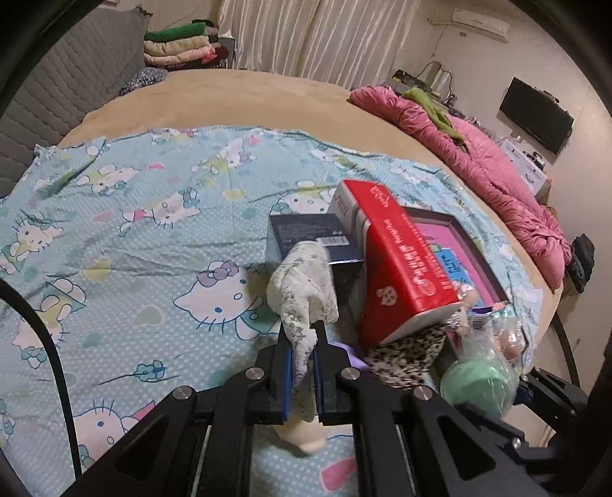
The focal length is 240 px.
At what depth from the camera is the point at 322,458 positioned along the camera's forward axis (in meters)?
0.145

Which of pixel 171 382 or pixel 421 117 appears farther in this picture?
pixel 421 117

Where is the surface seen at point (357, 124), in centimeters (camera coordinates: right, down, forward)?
(19.4, -51.2, 71.6)

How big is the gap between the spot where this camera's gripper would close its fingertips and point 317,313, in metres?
0.021

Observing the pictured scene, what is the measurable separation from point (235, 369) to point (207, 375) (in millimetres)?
25

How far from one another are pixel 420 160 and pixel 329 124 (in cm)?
33.0

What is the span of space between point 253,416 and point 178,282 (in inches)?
7.40

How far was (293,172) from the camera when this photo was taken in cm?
39.5

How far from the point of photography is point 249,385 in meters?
0.073

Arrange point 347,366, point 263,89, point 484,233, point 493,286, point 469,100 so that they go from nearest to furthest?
point 347,366, point 493,286, point 484,233, point 263,89, point 469,100

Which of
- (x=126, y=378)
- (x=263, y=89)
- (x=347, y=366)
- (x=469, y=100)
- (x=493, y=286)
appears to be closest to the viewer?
(x=347, y=366)

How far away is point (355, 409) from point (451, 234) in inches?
18.09

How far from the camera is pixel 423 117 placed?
2.622ft

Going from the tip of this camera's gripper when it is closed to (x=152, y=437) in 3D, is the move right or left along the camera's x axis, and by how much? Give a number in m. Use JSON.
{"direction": "left", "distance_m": 0.046}

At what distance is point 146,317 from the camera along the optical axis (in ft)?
0.590

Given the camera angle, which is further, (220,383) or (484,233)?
(484,233)

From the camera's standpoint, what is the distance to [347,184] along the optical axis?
0.832 ft

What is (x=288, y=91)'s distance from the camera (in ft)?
2.719

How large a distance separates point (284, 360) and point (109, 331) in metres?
0.186

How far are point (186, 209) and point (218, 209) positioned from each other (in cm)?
4.5

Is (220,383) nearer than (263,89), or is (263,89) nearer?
(220,383)

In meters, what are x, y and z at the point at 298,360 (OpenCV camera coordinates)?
(-0.002, 0.041, 0.097)

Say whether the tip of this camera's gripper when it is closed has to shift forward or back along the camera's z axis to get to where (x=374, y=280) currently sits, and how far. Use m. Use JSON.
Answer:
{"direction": "forward", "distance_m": 0.072}

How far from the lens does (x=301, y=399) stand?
0.102m

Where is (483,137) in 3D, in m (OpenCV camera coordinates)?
(0.945, -0.685, 0.819)

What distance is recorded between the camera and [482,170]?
0.689 metres

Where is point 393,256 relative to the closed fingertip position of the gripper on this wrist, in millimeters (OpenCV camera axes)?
(76, -44, 60)
